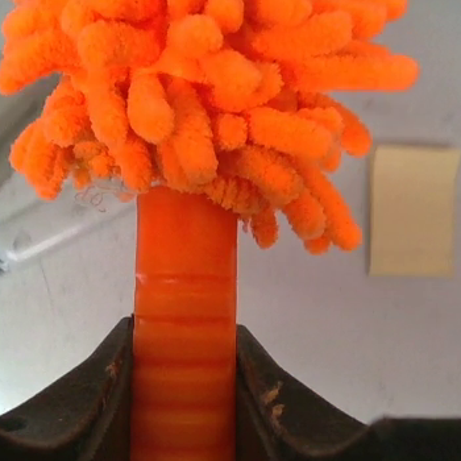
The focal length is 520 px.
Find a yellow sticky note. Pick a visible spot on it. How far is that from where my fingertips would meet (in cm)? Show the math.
Where the fingertips would meet: pixel (186, 332), depth ≈ 14.9 cm
Yellow sticky note: pixel (414, 177), depth ≈ 30.5 cm
Ahead = object depth - fingertip depth = 30.5 - 14.9 = 15.6 cm
Right of the fingertips ≈ 13.2 cm
Down from the fingertips ≈ -7.3 cm
Distance = √(ahead² + right² + down²) = √(15.6² + 13.2² + (-7.3)²) = 21.7 cm
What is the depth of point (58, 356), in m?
0.297
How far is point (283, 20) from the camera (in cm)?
10.3
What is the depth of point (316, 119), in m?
0.112
